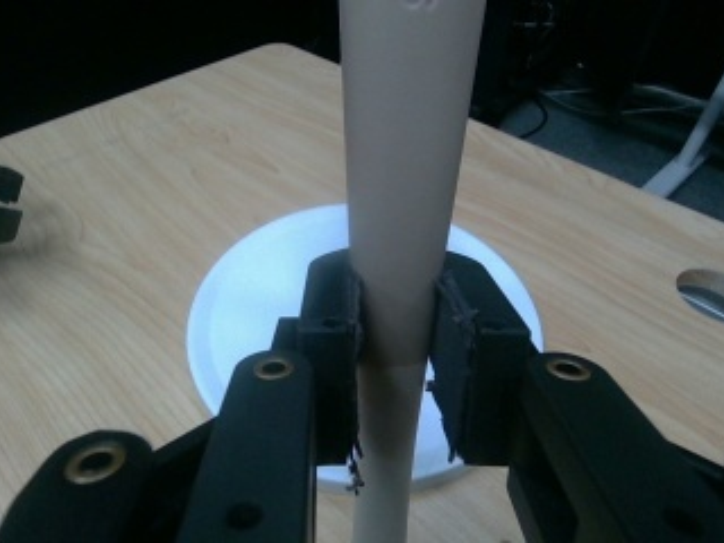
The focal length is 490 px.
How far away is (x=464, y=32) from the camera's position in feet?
0.211

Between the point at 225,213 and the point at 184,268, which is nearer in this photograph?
the point at 184,268

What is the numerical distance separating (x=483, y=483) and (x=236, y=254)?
205 mm

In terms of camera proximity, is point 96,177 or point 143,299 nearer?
point 143,299

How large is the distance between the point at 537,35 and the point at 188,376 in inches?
70.34

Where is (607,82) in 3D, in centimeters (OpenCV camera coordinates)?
(85.1, -65.7, 173.3)

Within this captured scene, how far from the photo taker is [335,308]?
8.1 centimetres

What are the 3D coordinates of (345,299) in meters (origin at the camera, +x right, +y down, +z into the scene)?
(-0.003, 0.005, 0.083)

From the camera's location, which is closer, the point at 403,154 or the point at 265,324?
the point at 403,154

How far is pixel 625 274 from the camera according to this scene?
13.58 inches

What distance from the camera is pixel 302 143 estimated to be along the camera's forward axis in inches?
18.05

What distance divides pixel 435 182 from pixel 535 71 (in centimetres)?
197.3

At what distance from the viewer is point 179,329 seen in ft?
0.987

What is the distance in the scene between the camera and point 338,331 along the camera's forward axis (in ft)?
0.244

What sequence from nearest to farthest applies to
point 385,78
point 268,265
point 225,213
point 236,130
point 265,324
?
point 385,78
point 265,324
point 268,265
point 225,213
point 236,130

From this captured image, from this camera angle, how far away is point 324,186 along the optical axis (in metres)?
0.411

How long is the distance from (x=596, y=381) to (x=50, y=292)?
34.7 centimetres

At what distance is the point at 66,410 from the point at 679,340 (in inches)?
14.11

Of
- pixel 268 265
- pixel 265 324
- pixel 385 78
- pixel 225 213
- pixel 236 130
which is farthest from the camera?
pixel 236 130

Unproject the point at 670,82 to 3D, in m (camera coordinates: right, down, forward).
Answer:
(1.157, -0.710, 1.877)

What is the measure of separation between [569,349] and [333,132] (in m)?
0.296

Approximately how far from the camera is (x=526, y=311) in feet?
0.995

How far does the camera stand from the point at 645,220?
0.389 metres
